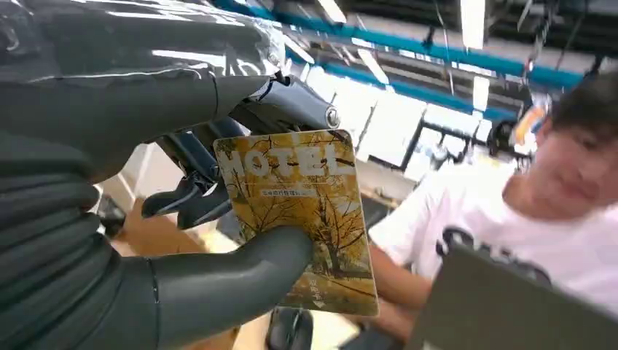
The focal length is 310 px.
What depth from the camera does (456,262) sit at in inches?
9.10
